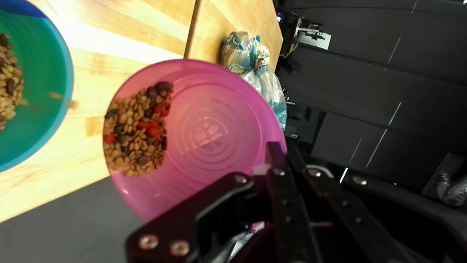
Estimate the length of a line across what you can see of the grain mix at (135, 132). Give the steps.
Real size ≈ 5.7 cm
Edges: (130, 176), (140, 89)
Apparent size = √((140 - 130)² + (176 - 89)²) = 88 px
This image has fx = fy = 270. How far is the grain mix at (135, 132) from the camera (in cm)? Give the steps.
Depth = focal length · real size / apparent size = 270 · 5.7 / 88 = 17.5 cm
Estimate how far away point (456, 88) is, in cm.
448.3
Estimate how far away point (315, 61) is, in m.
5.09
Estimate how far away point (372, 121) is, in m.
5.08
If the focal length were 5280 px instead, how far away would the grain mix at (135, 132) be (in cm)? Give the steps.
Depth = focal length · real size / apparent size = 5280 · 5.7 / 88 = 342.0 cm
